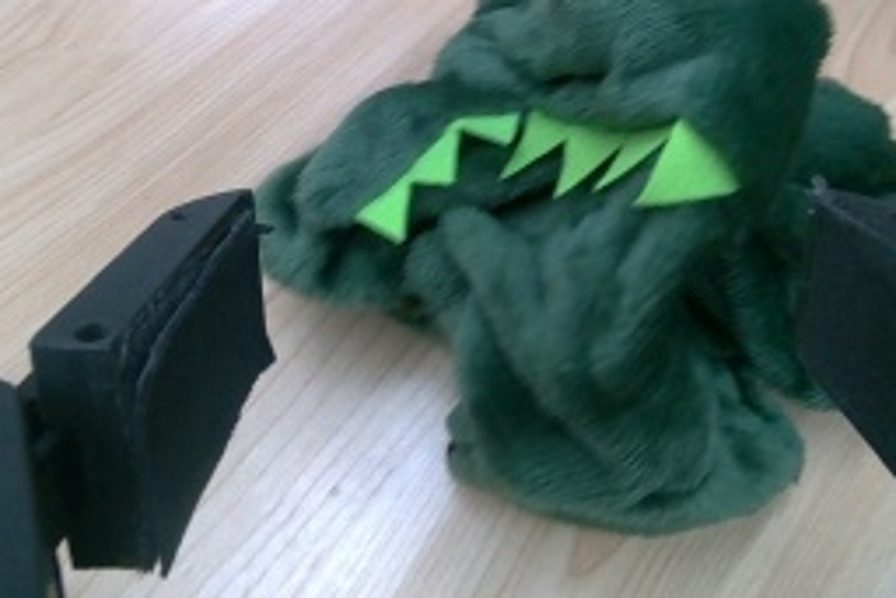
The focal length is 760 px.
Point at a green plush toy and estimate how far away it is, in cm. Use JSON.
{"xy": [547, 201], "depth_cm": 16.6}
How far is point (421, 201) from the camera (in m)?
0.179
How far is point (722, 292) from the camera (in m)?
0.191
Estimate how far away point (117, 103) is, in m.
0.278
